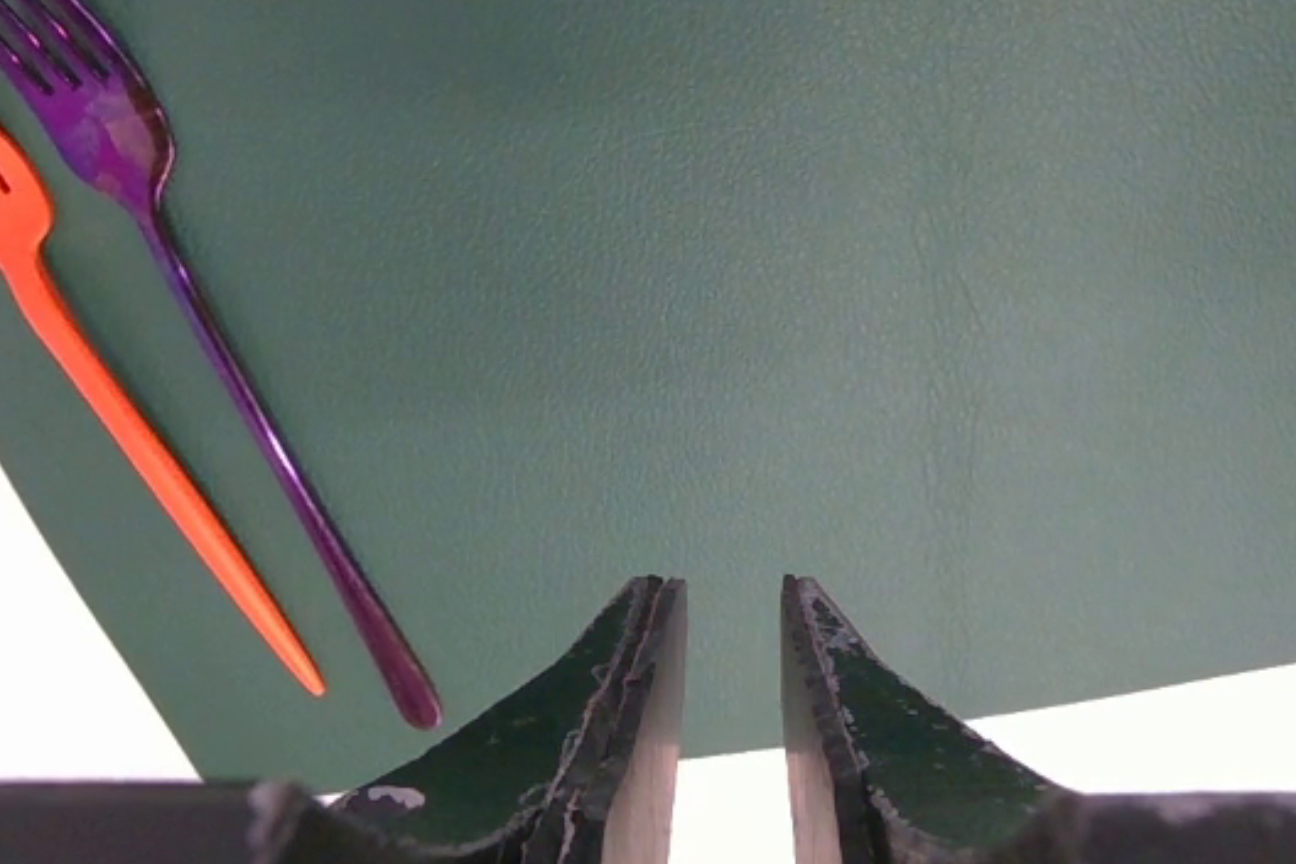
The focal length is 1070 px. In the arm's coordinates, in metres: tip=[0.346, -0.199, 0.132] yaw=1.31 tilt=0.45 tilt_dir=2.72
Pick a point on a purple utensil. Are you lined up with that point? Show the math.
Purple utensil: pixel (65, 62)
Spot straight below the gripper: (709, 424)
Offset right in the image ≈ -0.100 m
Offset up in the image ≈ 0.068 m
Image right, in the arm's axes = (cos(yaw), sin(yaw)) = (cos(1.31), sin(1.31)) = (0.258, 0.966)
Image up, in the arm's axes = (-sin(yaw), cos(yaw)) = (-0.966, 0.258)
Move = offset right * image right + offset up * image up = -0.100 * (0.258, 0.966) + 0.068 * (-0.966, 0.258) = (-0.091, -0.079) m
Goal = tip + move = (0.346, -0.199) + (-0.091, -0.079) = (0.255, -0.278) m
Distance to move = sqrt((-0.091)^2 + (-0.079)^2) = 0.121 m
Lined up (within 0.02 m)? 0.121 >= 0.02, so no
